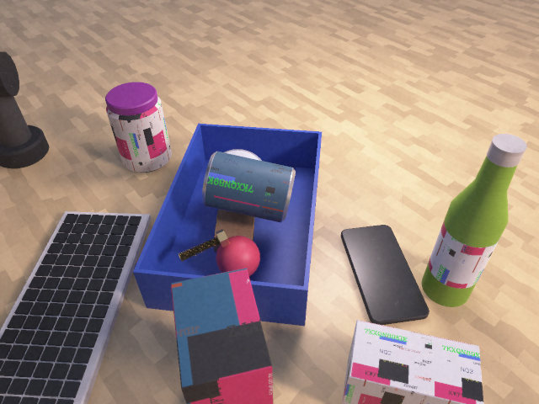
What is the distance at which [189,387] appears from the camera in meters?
0.317

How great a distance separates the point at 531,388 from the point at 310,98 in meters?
0.629

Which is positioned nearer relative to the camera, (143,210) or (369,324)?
(369,324)

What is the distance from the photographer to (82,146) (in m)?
0.808

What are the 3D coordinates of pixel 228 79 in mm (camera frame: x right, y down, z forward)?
(-89, -267, 975)

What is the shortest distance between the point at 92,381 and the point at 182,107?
564mm

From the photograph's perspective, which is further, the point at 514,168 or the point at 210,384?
the point at 514,168

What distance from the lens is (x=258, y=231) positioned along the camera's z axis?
0.651 metres

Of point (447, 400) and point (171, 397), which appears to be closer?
point (447, 400)

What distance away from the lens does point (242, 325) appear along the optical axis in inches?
13.80

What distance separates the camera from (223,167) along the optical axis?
55.6 cm

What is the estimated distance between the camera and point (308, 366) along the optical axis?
505 millimetres

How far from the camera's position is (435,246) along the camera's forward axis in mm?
531

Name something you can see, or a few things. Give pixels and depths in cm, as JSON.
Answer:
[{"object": "ball", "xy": [238, 255], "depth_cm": 55.2}, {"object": "box", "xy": [221, 341], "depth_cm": 34.1}]

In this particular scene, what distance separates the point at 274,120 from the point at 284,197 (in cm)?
34.2

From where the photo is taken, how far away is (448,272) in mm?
520

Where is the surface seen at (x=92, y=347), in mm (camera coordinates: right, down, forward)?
(-202, 166, 510)

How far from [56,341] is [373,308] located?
37.5 centimetres
